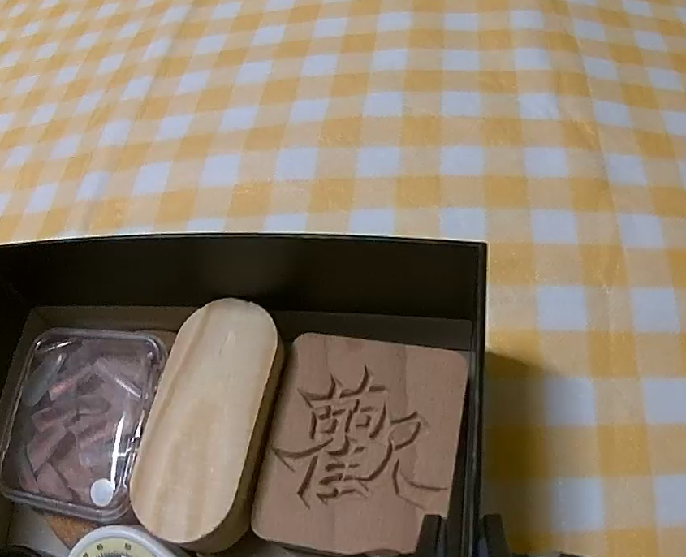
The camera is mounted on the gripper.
- At what distance from the camera does the point at <549, 454> appear? No need to be exact.
- 200 millimeters
- Compare the depth of the point at <173, 226> and the point at <144, 113>; which is closer to the camera?
- The point at <173, 226>
- distance from camera to the point at <380, 542>? No need to be exact.
- 174 millimeters
- Depth reading at the point at <122, 229>? No need to be exact.
- 291 millimeters
- How far into the scene is the point at <348, 119>, counting from the camera? No need to be exact.
- 304 millimeters
